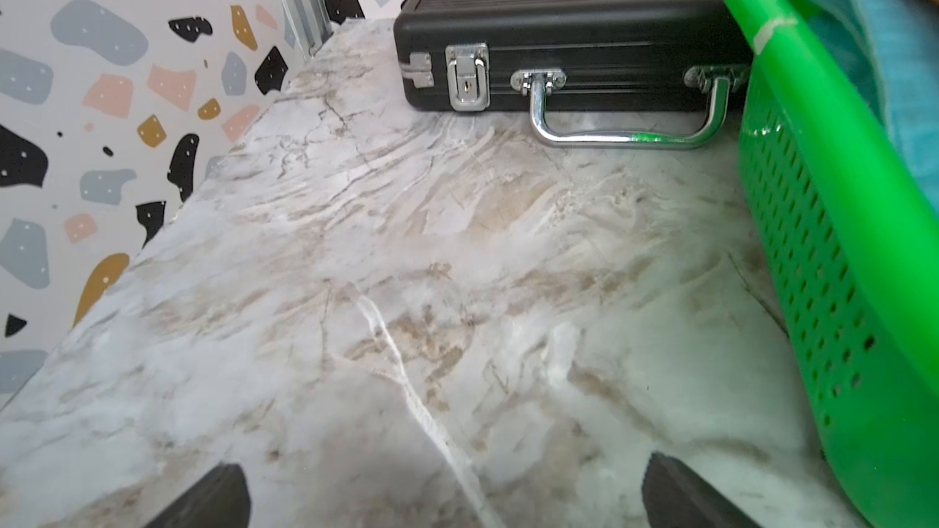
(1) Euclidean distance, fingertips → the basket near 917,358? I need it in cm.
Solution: My estimate: 9.4 centimetres.
